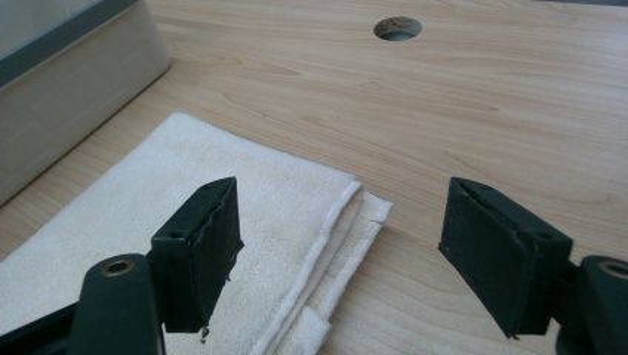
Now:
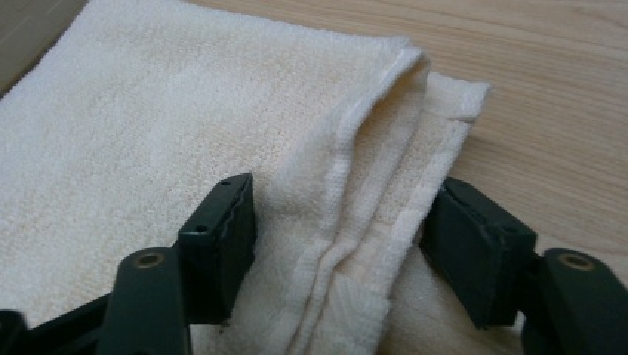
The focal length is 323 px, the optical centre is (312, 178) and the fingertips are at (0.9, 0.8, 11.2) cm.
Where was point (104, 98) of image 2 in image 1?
[171, 186]
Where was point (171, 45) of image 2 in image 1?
[216, 157]
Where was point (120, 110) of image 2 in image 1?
[180, 194]
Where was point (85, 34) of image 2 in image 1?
[163, 143]
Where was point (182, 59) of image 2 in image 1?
[221, 166]
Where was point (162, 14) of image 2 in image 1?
[214, 138]
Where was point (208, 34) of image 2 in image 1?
[241, 154]
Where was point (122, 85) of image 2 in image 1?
[183, 178]
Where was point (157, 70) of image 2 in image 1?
[204, 170]
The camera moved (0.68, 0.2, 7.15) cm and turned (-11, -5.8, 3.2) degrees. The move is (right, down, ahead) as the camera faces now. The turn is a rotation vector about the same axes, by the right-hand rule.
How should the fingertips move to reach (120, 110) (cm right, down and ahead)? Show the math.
Match in image 1: (180, 194)
Lens distortion: small
Corrected for the turn = (180, 194) rotated by (11, 5.8, -3.2) degrees = (215, 138)
Parallax in x = 215 - 120 = 95 px
Pixels from centre = 215 - 312 = -97 px
Depth = (focal length * move right - pixels from centre * move ahead) / parallax = (323 * 0.68 - (-97) * 7.15) / 95 = (219.64 - (-693.55)) / 95 = 913.19 / 95 = 9.6 cm
Right of the camera = (x - centre x) * depth / focal length = (120 - 312) * 9.6 / 323 = -5.7 cm
Down from the camera = (y - centre y) * depth / focal length = (110 - 178) * 9.6 / 323 = -2.0 cm
Offset = (right, down, depth) - fingertips = (-5.7, -2.0, 9.6) - (0.9, 0.8, 11.2) = (-6.6, -2.8, -1.6) cm
If I closed now, would that point be between the fingertips? no
